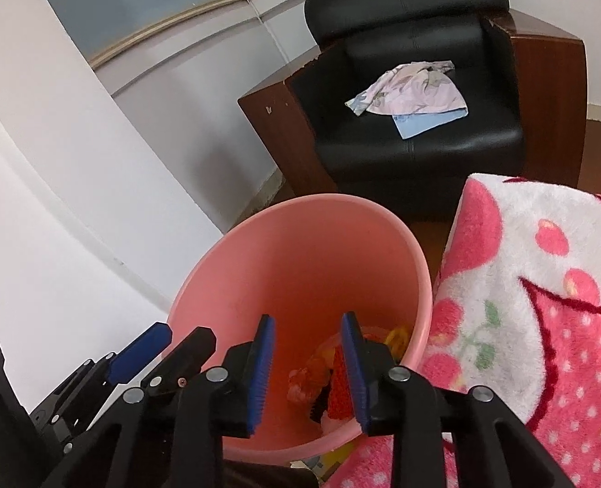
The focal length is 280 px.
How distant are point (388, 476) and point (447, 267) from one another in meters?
0.14

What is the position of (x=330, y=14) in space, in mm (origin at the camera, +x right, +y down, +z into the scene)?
(112, -914, 846)

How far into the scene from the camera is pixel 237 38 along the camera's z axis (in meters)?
1.06

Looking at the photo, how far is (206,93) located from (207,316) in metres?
1.07

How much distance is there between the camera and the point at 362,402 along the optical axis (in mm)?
71

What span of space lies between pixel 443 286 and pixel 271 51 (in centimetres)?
151.3

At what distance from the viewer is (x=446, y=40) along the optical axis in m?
0.68

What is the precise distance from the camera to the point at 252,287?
305 millimetres

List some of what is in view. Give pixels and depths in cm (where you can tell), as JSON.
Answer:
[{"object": "pink dotted blanket", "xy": [581, 359]}, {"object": "pink bin", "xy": [301, 259], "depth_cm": 29.5}]

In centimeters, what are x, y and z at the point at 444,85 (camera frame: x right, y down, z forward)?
(37.7, -42.1, 59.1)

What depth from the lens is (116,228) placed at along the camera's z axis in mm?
639

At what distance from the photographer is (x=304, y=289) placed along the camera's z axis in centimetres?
31.9

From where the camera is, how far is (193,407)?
62mm

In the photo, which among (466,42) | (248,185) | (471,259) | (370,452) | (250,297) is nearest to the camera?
(370,452)

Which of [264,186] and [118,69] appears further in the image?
[264,186]

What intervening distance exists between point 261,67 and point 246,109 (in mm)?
678

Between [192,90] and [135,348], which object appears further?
[192,90]

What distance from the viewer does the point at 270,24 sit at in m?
1.15
